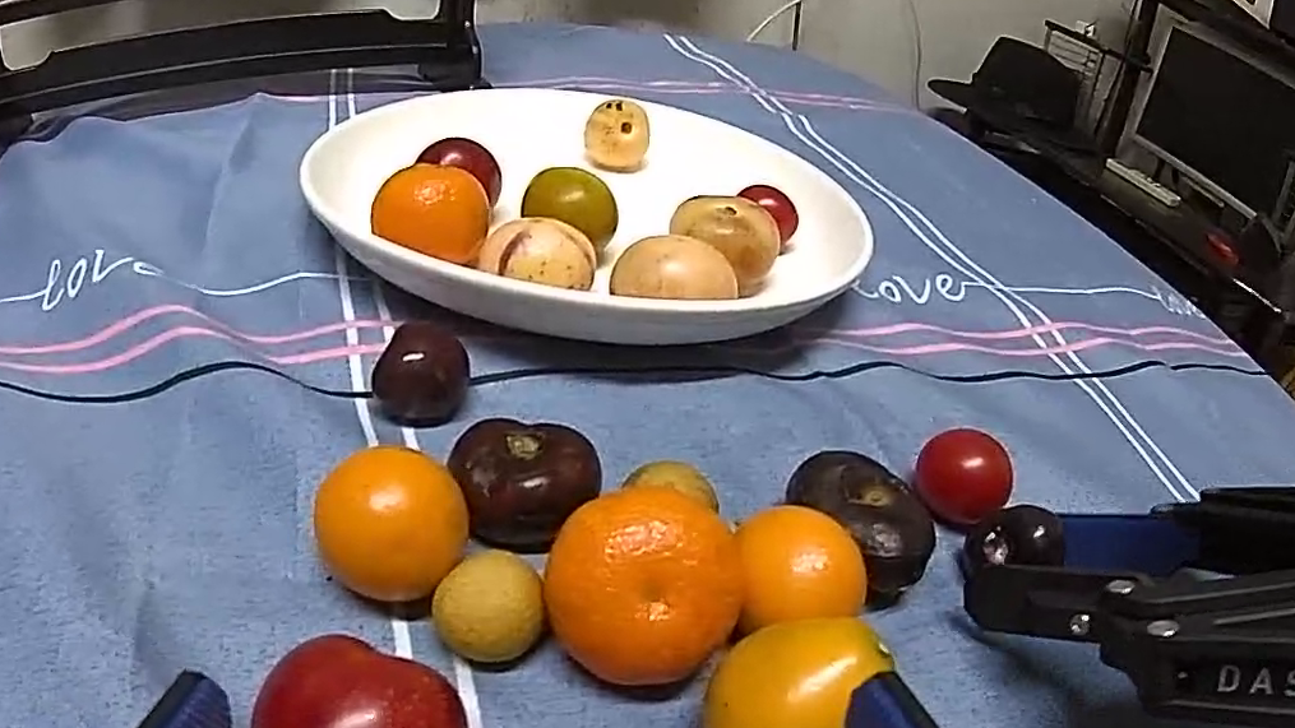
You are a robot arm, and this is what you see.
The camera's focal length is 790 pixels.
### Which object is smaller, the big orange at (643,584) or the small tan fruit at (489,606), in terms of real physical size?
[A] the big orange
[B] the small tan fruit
B

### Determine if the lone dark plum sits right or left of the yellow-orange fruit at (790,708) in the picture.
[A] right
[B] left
B

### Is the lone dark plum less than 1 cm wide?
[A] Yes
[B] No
B

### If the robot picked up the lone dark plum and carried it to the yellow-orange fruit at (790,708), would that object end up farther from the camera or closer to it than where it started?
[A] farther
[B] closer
B

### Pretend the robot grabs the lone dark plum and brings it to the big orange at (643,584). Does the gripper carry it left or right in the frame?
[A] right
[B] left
A

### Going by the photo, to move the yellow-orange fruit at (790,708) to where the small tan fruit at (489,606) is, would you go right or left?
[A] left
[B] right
A

